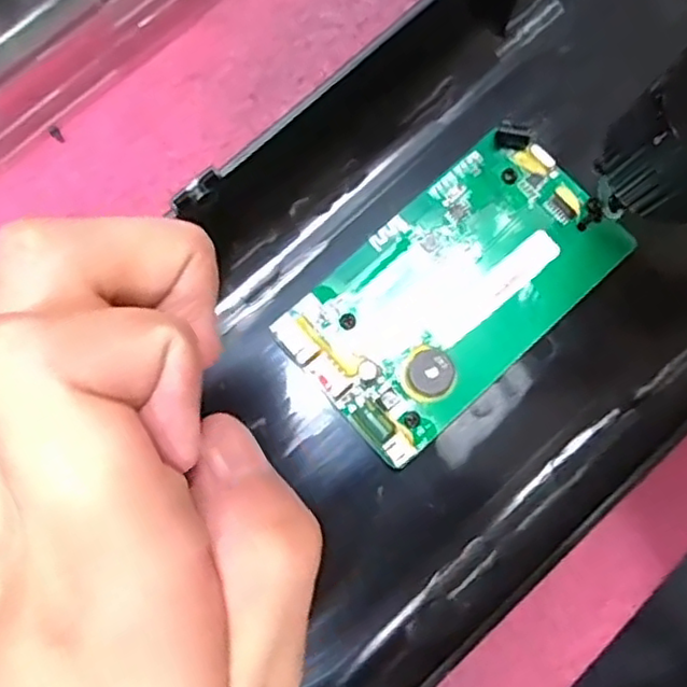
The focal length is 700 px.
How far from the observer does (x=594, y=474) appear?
210mm

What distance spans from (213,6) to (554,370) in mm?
196

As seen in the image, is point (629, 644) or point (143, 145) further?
point (629, 644)

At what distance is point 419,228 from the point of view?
227 mm

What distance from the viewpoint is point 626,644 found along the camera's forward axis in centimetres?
36.7

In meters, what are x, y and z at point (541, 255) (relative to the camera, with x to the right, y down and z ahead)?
(0.064, -0.028, 0.225)

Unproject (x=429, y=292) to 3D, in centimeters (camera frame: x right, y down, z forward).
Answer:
(2.8, -1.7, 22.4)

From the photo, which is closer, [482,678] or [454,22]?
[482,678]

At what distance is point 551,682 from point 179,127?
216mm

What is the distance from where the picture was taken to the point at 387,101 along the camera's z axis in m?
0.247

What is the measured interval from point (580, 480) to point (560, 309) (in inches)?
2.09

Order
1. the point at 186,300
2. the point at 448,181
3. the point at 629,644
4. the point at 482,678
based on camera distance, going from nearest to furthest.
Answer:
the point at 186,300
the point at 482,678
the point at 448,181
the point at 629,644

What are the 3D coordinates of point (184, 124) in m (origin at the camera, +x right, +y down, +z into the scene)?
(-0.056, -0.077, 0.243)

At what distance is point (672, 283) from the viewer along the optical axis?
290 mm

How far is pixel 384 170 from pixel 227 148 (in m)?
0.055

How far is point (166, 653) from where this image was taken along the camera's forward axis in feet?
0.354

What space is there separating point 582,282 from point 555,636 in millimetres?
109

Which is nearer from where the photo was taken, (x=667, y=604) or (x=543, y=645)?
(x=543, y=645)

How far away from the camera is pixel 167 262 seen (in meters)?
0.122

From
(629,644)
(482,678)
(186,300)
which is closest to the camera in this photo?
(186,300)

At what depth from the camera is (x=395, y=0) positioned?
0.827 ft

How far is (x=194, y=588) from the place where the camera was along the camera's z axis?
0.110 metres

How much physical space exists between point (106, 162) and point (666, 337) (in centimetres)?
23.1
